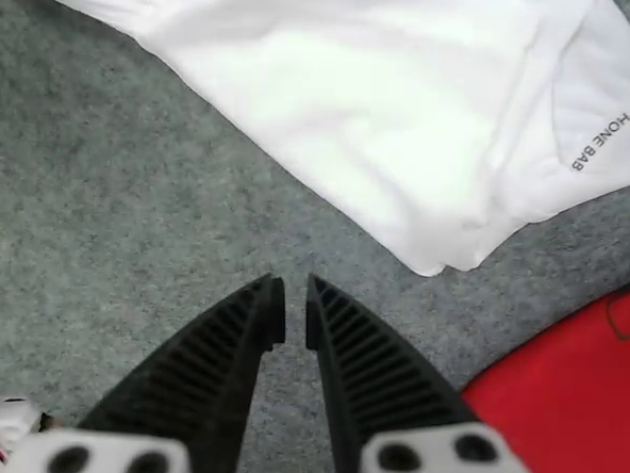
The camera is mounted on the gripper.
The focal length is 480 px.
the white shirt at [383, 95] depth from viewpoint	18.6 cm
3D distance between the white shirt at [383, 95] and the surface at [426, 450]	14.1 cm
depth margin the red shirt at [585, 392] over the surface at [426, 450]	15.6 cm
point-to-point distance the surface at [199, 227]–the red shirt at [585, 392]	19.6 cm
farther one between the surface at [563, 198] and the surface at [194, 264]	the surface at [194, 264]
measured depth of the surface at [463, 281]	22.4 cm
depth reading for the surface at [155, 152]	19.8 cm
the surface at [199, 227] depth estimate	21.3 cm
